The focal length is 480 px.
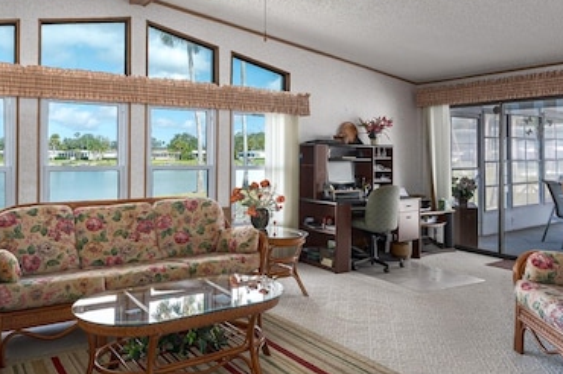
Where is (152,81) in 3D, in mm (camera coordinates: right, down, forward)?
(-1327, -1094, 4763)

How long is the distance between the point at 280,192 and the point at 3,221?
3.14 meters

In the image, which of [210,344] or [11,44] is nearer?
[210,344]

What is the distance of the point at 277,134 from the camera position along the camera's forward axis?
19.0ft

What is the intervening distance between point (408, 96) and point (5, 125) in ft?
17.3

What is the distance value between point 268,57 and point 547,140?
385 cm

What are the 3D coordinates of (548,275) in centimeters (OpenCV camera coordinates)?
(168, 55, 313)

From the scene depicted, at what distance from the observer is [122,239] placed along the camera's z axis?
12.9 feet

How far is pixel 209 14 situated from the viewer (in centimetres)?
515

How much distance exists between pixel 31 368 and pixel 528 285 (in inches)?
123

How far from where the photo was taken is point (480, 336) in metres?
3.56

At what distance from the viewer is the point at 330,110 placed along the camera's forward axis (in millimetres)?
6237

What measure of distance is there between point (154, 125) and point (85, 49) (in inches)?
39.9

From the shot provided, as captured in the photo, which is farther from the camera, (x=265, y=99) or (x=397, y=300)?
(x=265, y=99)

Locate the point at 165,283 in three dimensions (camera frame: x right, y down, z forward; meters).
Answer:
(-0.78, 0.64, 3.18)

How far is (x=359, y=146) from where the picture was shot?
20.0 feet

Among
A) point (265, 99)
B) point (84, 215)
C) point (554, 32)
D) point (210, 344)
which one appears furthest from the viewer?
point (265, 99)

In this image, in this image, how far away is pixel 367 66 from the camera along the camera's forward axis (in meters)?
6.48

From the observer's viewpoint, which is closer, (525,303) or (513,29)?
(525,303)

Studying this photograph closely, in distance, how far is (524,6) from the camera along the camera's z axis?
4.03 metres

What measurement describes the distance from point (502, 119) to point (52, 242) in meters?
5.32

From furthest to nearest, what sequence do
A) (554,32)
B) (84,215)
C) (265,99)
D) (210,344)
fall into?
(265,99), (554,32), (84,215), (210,344)

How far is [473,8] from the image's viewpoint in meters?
4.14
